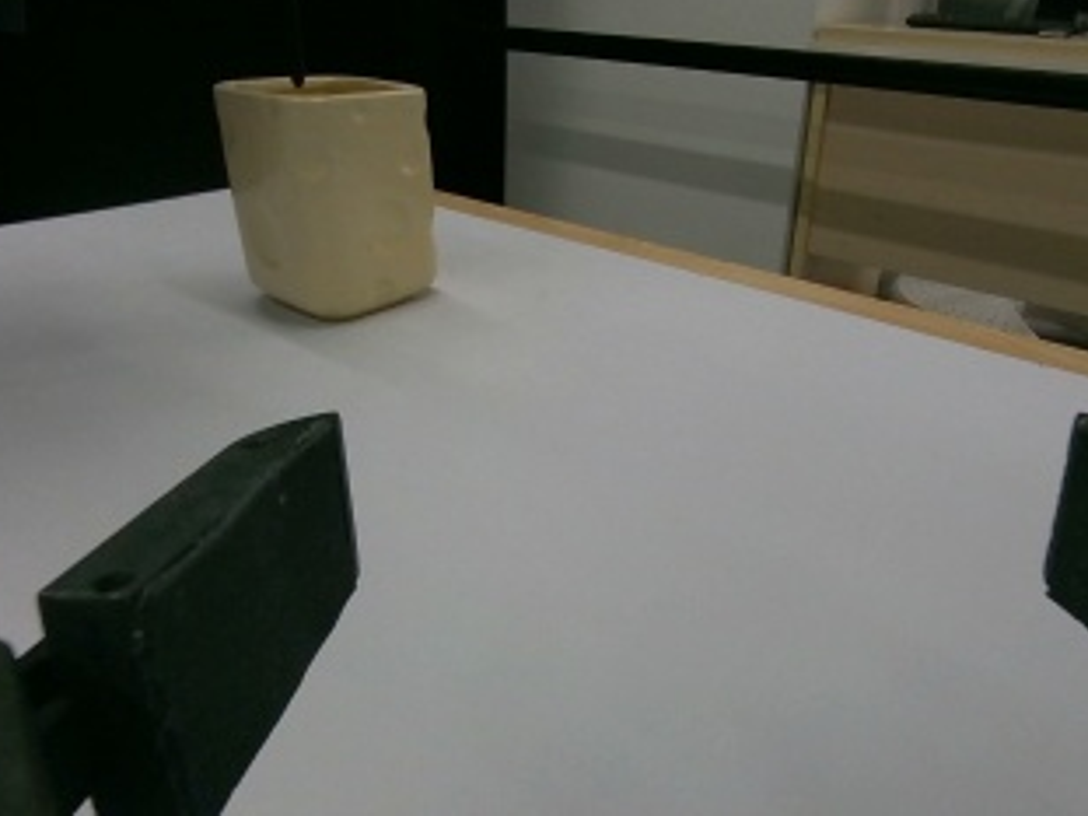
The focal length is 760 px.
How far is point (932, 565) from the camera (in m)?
0.239
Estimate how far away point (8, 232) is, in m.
0.504
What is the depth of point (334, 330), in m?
0.384
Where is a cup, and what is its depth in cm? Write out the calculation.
Location: (327, 145)
Edges: (234, 204), (433, 186)
Span in the image = √((433 − 234)² + (204 − 186)²) = 200 px
True span ≈ 9.9 cm
Distance = focal length × true span / span in the image = 760 × 9.9 / 200 = 37.6 cm
